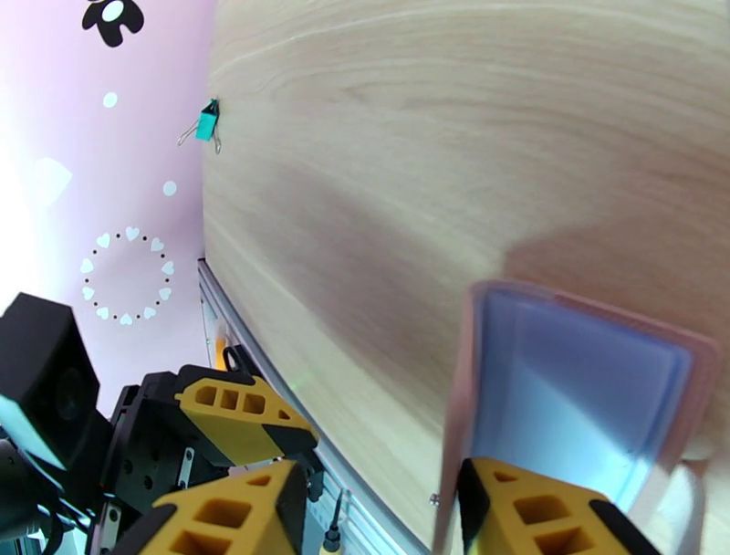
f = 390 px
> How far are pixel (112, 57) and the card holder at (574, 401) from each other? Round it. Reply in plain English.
Estimated: 60 cm.
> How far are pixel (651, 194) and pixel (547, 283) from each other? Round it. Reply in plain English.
Estimated: 5 cm.
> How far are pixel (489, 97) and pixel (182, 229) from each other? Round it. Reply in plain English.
Estimated: 54 cm.
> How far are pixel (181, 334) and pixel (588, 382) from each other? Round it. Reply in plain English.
Estimated: 65 cm.
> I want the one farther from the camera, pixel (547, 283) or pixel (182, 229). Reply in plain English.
Pixel (182, 229) lies farther out.
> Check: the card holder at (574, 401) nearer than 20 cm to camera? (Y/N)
Y
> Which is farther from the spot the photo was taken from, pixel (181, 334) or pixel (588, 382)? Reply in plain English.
It's pixel (181, 334).
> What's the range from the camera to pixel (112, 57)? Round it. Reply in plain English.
About 34 cm from the camera.
